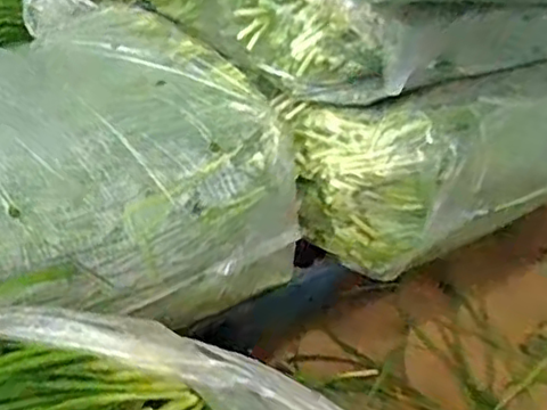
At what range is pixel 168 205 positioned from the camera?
638mm

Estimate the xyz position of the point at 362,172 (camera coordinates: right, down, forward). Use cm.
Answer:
(8.8, -3.4, 74.8)

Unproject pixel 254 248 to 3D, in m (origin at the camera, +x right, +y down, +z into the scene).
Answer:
(-0.019, 0.041, 0.696)

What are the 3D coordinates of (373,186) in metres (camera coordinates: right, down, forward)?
(0.099, -0.021, 0.758)

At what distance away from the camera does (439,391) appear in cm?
90.0

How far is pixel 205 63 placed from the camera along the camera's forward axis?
798 mm

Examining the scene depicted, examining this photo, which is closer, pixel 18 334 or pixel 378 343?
pixel 18 334

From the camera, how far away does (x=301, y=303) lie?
957 mm

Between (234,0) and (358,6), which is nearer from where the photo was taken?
(358,6)

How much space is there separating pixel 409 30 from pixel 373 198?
0.176m

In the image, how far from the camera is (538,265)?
1092mm

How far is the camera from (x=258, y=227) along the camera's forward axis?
68.8 cm

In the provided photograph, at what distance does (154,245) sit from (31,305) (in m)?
0.122

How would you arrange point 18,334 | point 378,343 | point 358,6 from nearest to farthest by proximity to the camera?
point 18,334 → point 358,6 → point 378,343

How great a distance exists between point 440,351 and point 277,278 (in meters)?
0.287

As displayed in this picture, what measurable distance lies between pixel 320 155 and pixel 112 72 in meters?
0.244

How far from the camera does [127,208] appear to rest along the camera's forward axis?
0.620 m

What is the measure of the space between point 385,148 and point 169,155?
0.230 metres

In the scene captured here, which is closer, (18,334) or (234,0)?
(18,334)

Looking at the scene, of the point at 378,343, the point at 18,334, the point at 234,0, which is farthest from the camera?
the point at 378,343

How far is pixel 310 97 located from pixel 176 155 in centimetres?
20.7

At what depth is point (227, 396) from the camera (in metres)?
0.532

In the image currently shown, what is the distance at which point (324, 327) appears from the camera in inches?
37.06
